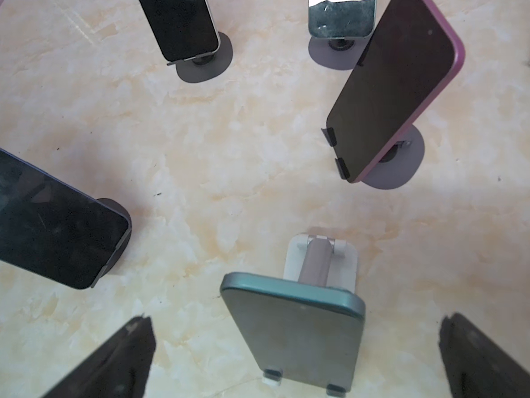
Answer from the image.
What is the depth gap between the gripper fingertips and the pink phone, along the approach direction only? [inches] 5.8
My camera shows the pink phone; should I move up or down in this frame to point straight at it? up
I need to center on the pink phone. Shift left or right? right
